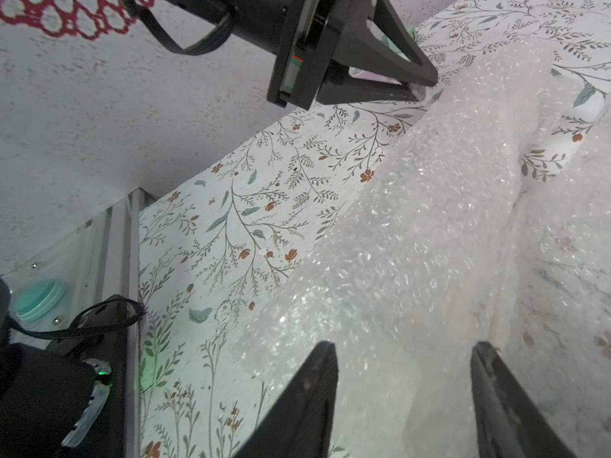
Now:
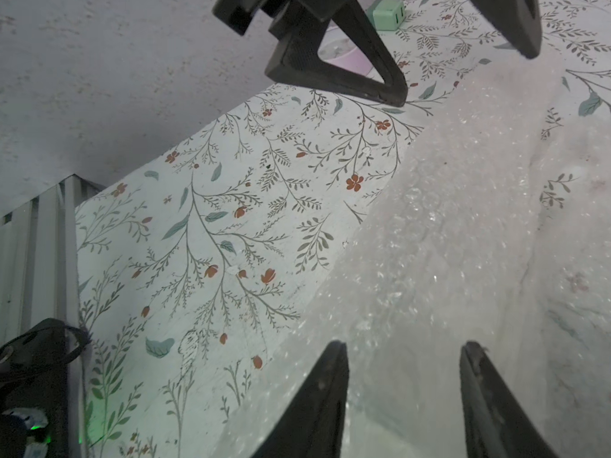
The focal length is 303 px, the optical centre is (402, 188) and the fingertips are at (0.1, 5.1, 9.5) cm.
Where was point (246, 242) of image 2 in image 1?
[274, 229]
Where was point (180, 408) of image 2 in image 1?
[214, 361]
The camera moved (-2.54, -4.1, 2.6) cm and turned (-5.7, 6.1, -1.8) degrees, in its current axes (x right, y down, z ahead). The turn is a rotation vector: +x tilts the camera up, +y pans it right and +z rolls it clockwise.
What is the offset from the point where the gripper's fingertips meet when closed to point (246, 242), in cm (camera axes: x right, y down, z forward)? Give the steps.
Match in image 1: (274, 229)
Lens distortion: small
Without the rotation = (274, 229) rotated by (5.7, -6.1, 1.8) degrees = (234, 195)
Parallax in y = 195 - 242 = -47 px
Pixels from centre = 195 - 188 = 7 px
Depth = (focal length * move down - pixels from centre * move ahead) / parallax = (303 * (-4.1) - 7 * 2.6) / (-47) = (-1242.3 - 18.2) / (-47) = -1260.5 / (-47) = 26.8 cm
Right of the camera: about -13.9 cm
Down from the camera: about 4.4 cm
Offset = (right, down, depth) - fingertips = (-13.9, 4.4, 26.8) - (0.1, 5.1, 9.5) = (-14.0, -0.7, 17.3) cm
Would the fingertips close on that exact spot? no
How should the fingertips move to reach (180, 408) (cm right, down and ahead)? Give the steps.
Match in image 1: (214, 361)
Lens distortion: small
Without the rotation = (214, 361) rotated by (5.7, -6.1, 1.8) degrees = (172, 328)
Parallax in y = 328 - 408 = -80 px
Pixels from centre = 328 - 188 = 140 px
Depth = (focal length * move down - pixels from centre * move ahead) / parallax = (303 * (-4.1) - 140 * 2.6) / (-80) = (-1242.3 - 364) / (-80) = -1606.3 / (-80) = 20.1 cm
Right of the camera: about -14.8 cm
Down from the camera: about 13.7 cm
Offset = (right, down, depth) - fingertips = (-14.8, 13.7, 20.1) - (0.1, 5.1, 9.5) = (-14.9, 8.6, 10.6) cm
Would the fingertips close on that exact spot? no
